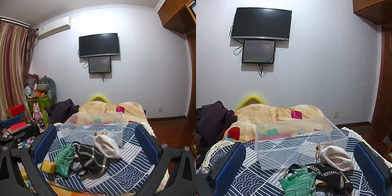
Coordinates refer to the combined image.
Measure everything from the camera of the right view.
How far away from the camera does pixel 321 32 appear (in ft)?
5.46

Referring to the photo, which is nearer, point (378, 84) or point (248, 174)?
point (248, 174)

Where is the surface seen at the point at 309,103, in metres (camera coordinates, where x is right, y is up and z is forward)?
(0.226, -0.070, 1.857)

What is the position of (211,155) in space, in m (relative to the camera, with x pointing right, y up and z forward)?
(-0.284, -0.190, 0.346)

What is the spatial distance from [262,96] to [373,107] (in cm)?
201.5

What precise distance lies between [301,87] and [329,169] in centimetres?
156.6

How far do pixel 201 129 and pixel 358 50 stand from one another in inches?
89.58

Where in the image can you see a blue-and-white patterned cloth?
[255,183]

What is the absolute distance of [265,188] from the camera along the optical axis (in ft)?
0.81

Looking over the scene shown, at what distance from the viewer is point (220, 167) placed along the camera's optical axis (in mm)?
71

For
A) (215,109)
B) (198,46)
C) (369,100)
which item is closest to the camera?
(215,109)

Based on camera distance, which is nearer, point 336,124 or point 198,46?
point 198,46

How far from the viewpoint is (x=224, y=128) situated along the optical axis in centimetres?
70.7

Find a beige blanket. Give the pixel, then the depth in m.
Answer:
(279, 113), 0.914 m

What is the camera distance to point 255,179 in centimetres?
27.2

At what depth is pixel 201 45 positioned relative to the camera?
1.28 metres

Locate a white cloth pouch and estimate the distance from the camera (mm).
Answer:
(336, 157), 284 mm

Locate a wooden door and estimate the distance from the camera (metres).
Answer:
(391, 75), 1.743 metres

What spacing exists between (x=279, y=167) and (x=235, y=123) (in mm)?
554

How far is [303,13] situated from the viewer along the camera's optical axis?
154.1 centimetres

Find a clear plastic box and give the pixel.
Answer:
(300,142)

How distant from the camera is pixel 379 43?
6.375 feet
